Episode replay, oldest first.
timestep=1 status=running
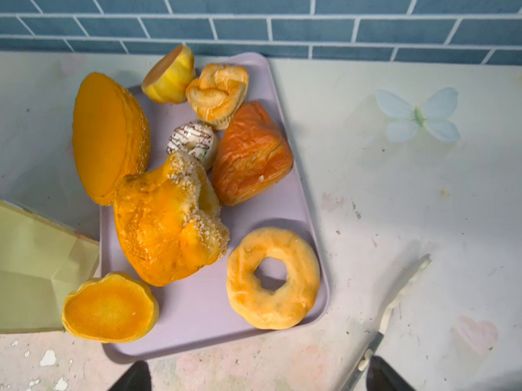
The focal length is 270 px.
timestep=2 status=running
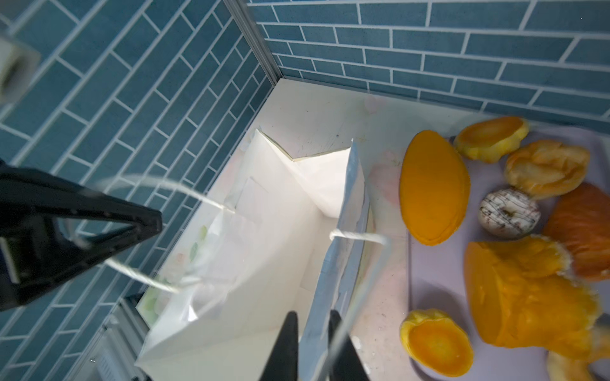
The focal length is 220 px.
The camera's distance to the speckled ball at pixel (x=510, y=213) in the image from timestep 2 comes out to 31.6 centimetres.
